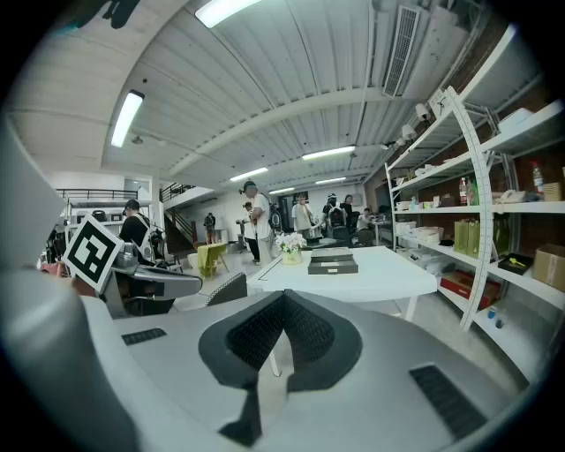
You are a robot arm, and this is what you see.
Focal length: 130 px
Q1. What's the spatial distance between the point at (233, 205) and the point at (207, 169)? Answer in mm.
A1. Roughly 1951 millimetres

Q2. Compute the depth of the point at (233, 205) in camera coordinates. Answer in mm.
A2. Roughly 5210 millimetres

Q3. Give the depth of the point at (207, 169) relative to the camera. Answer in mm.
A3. Roughly 3464 millimetres

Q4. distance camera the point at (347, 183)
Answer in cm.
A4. Roughly 534.7 centimetres

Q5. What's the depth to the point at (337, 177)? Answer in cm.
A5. Roughly 512.6 centimetres

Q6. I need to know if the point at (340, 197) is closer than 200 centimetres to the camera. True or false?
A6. False

